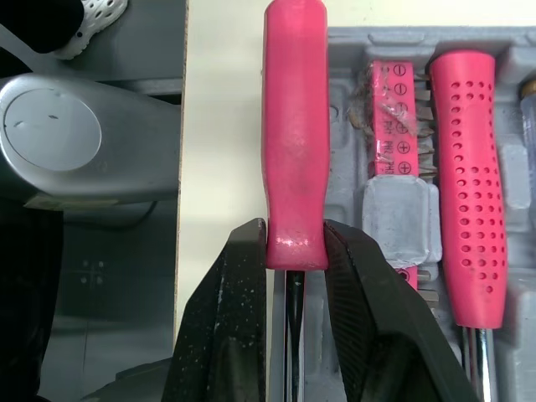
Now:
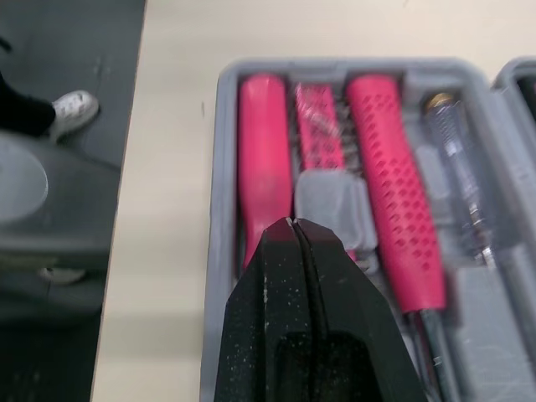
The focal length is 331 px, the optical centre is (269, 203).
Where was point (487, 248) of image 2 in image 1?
out of view
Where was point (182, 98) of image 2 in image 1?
[239, 61]
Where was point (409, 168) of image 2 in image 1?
[490, 179]
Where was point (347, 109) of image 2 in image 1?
[428, 94]
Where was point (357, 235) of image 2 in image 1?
[423, 251]
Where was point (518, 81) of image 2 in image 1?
out of view
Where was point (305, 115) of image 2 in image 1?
[379, 105]
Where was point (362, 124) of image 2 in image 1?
[444, 117]
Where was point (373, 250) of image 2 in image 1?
[436, 263]
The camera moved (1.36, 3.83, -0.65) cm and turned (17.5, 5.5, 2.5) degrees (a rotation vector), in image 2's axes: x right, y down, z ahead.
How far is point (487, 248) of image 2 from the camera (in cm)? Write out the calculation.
Same point in image 1: out of view, so can't triangulate
Estimated depth ≈ 12.0 cm
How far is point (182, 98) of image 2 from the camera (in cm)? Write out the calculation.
Same point in image 1: (239, 61)
Lens distortion: small
Without the rotation = (239, 61) rotated by (-17.5, -5.5, -2.5) degrees = (206, 171)
Parallax in y = 171 − 98 = 73 px
Pixels from centre = 171 − 203 = -32 px
Depth = (focal length × move down − pixels from centre × move ahead) / parallax = (331 × 3.83 − (-32) × (-0.65)) / 73 = (1267.73 − 20.8) / 73 = 1246.93 / 73 = 17.1 cm
